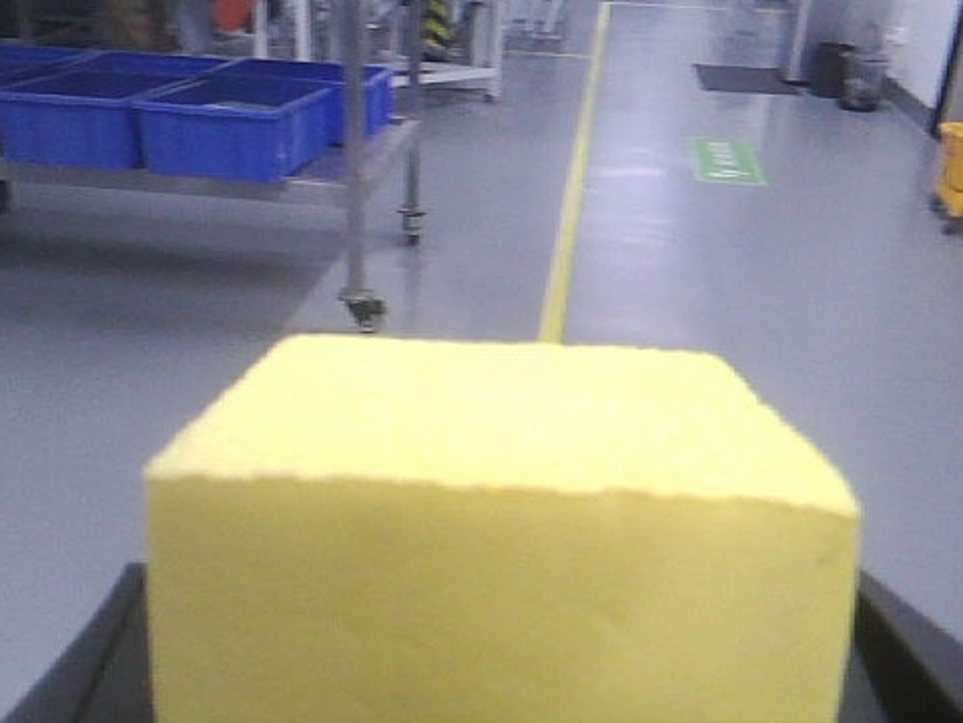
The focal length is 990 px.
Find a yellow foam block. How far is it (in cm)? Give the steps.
Pixel: (500, 607)
Opposite edges: (149, 605), (849, 605)
Size in pixels = 849 - 149 = 700 px
Actual size ≈ 5.3 cm
Distance = focal length * actual size / size in pixels = 990 * 5.3 / 700 = 7.5 cm
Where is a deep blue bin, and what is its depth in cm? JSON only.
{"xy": [328, 75], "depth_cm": 276.9}
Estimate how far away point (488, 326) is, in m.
2.54
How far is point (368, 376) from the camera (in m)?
0.09
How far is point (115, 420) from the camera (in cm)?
205.5
